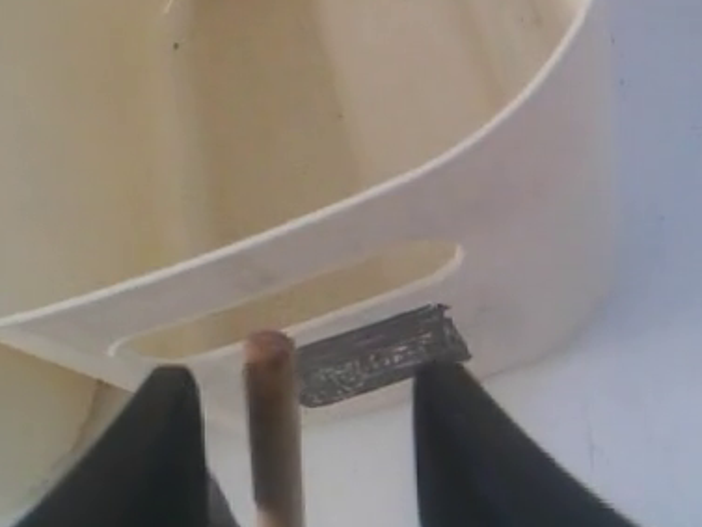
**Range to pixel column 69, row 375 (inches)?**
12 inches.

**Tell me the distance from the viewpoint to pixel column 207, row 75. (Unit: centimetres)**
37 centimetres.

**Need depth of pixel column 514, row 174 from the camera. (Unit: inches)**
7 inches.

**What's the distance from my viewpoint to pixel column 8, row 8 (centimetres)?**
29 centimetres.

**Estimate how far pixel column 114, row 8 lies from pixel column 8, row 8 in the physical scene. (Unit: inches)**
3 inches.

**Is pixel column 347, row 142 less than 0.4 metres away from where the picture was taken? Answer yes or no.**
Yes.

